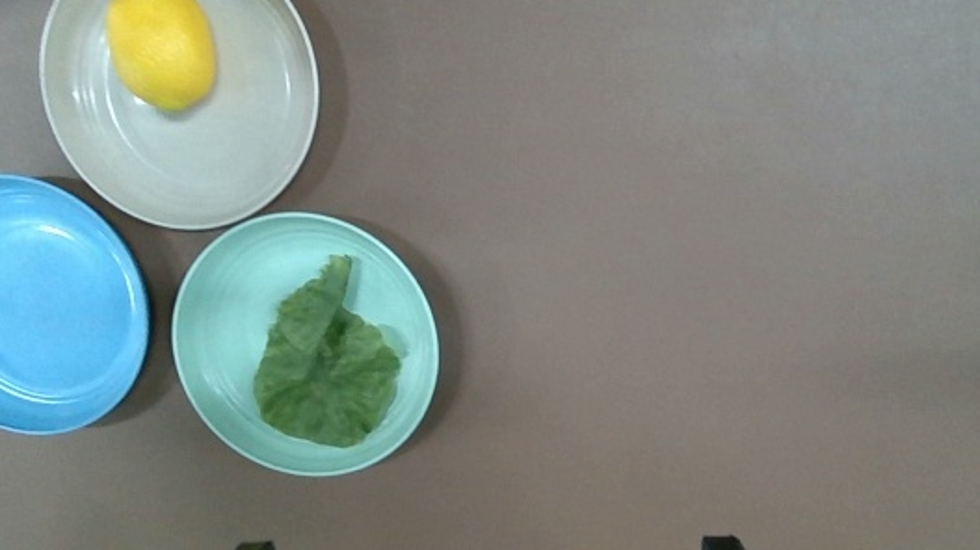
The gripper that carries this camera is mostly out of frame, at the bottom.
the lettuce horizontal offset from tool tip: left: 14.4 centimeters
Image vertical correction to aim the jaws at the plate @ (x=198, y=168): up
fingertip-to-lemon displacement: left: 22.6 centimeters, up: 19.0 centimeters and forward: 30.8 centimeters
